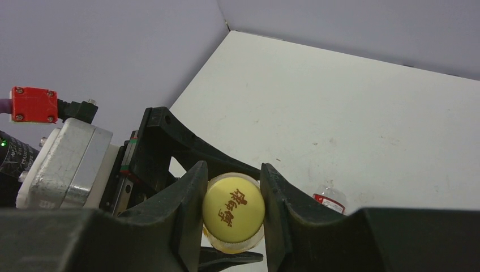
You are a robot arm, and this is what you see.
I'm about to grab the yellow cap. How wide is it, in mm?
27
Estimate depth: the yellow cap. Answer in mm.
105
